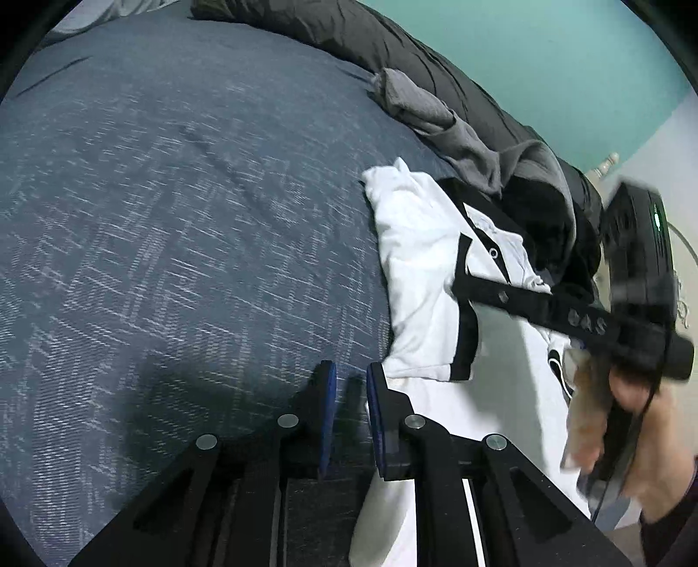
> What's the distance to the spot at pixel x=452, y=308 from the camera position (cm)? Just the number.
18.2
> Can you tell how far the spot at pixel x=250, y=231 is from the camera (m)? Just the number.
0.135
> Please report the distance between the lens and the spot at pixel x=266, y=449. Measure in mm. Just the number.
65
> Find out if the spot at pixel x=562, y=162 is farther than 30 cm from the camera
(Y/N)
Y
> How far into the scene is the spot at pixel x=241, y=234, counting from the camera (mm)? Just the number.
132
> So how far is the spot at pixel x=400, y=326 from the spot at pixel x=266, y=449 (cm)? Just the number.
11.4
